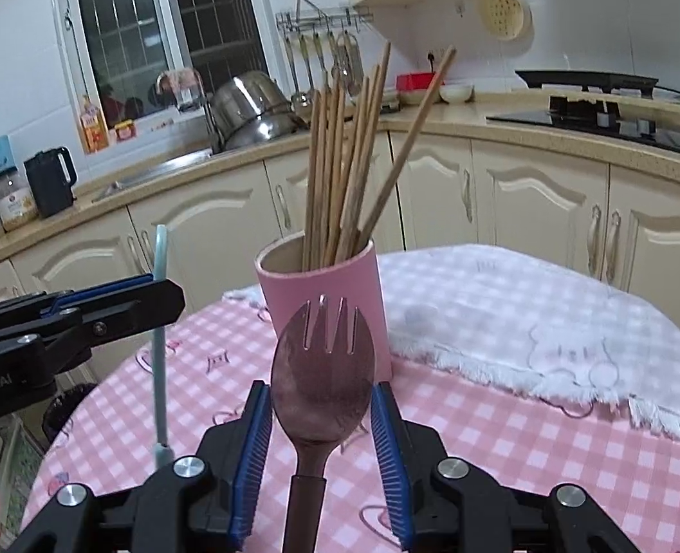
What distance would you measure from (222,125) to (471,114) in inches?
34.15

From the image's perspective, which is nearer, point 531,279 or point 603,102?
point 531,279

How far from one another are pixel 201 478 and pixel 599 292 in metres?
0.387

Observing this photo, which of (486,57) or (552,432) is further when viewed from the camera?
(486,57)

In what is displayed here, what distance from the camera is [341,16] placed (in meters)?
1.581

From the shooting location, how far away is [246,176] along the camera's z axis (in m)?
1.144

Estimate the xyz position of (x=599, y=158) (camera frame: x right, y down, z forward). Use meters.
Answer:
(0.480, -0.223, 0.598)

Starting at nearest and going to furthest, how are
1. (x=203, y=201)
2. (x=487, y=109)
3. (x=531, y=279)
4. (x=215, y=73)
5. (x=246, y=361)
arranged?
1. (x=246, y=361)
2. (x=531, y=279)
3. (x=203, y=201)
4. (x=487, y=109)
5. (x=215, y=73)

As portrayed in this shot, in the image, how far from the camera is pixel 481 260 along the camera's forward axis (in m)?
0.430

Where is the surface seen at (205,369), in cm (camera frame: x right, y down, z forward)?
(-12.5, 8.6, 34.8)

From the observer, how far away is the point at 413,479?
0.247ft

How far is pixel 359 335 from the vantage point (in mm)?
122

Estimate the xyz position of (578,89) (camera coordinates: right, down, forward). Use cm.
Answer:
(54.3, -42.8, 71.2)

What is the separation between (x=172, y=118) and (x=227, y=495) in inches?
69.31

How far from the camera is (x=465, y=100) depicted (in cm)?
154.0

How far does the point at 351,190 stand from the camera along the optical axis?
0.275m

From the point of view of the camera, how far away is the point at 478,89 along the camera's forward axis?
1524mm

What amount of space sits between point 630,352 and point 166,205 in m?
1.137

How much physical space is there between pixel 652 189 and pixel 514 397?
544mm

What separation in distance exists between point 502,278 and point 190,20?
1757 mm

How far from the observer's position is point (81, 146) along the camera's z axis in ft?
4.422

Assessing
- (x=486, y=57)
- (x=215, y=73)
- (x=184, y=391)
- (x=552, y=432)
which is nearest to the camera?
(x=552, y=432)
